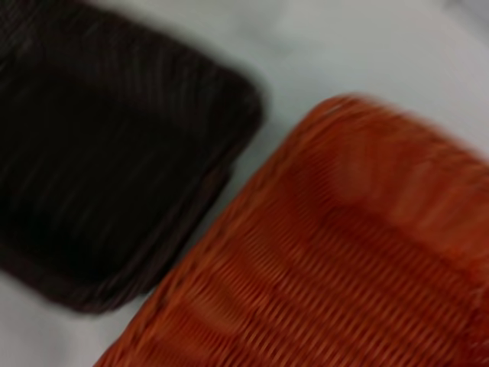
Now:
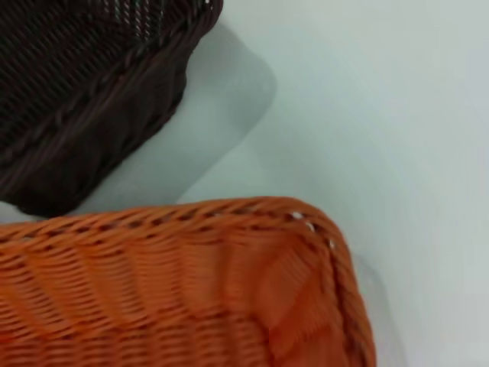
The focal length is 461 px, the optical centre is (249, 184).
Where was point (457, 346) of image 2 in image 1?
out of view
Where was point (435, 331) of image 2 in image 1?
out of view
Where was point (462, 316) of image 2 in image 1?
out of view
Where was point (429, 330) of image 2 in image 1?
out of view
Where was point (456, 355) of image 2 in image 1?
out of view
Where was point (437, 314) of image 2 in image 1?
out of view
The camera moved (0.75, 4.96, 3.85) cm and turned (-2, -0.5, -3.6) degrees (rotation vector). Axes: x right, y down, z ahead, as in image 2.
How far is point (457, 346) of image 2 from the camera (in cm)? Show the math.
In image 1: out of view, so can't triangulate
Depth by eye: about 27.2 cm
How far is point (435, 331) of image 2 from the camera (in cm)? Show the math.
In image 1: out of view, so can't triangulate
Depth by eye: about 27.6 cm
